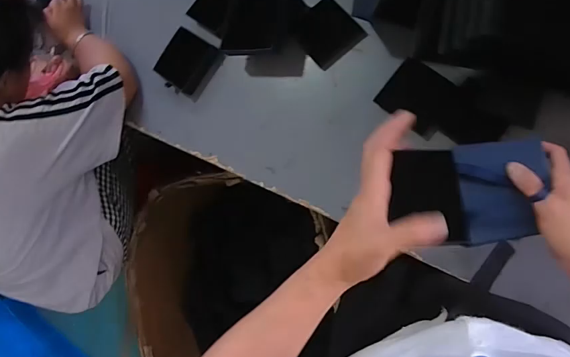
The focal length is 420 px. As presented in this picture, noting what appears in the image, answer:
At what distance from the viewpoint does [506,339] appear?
0.286 m

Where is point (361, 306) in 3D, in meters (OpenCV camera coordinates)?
(0.093, 0.157, 0.491)

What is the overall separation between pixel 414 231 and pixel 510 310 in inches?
11.15

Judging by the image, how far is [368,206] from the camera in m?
0.331

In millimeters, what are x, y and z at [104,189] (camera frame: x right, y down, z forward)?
(-418, 6, 891)

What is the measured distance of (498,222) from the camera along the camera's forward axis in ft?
1.071

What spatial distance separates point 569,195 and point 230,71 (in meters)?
0.520

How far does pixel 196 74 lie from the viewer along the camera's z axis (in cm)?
66.3

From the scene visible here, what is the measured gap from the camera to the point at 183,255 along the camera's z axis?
118.2cm

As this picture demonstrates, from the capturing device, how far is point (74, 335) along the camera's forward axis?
65.33 inches

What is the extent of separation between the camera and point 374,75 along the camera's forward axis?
0.568 metres

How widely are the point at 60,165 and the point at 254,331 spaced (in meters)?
0.528

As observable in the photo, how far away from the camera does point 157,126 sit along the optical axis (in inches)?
27.53

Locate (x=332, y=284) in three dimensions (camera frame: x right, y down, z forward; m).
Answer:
(0.038, 0.086, 0.331)

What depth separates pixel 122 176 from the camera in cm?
95.2
